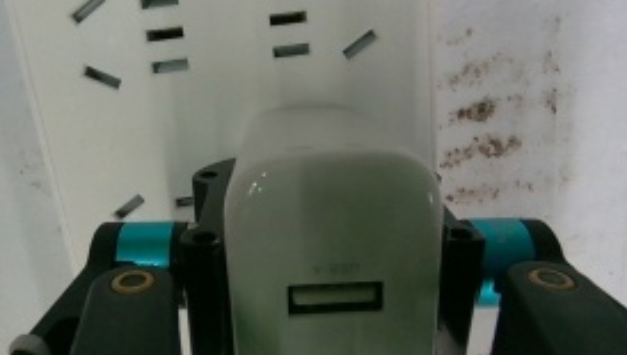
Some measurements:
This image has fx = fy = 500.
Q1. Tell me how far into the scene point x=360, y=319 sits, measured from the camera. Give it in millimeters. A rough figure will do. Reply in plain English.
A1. Roughly 75 millimeters.

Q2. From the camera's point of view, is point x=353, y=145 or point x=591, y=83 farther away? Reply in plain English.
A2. Point x=591, y=83 is more distant.

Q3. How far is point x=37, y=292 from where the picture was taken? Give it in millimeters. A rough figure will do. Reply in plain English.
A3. Estimated at 138 millimeters.

